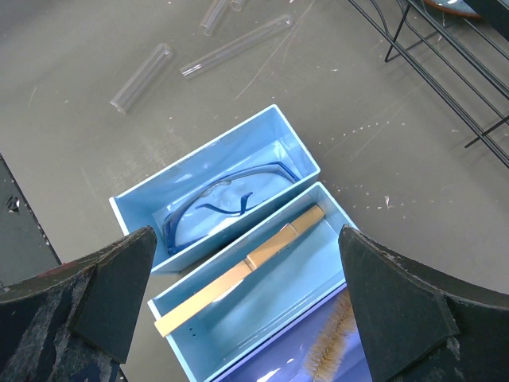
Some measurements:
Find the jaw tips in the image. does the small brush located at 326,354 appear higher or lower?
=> Lower.
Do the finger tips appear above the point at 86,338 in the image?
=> Yes.
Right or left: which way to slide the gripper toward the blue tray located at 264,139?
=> Right.
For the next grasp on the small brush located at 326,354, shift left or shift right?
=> Right.
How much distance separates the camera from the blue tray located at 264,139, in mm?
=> 319 millimeters.
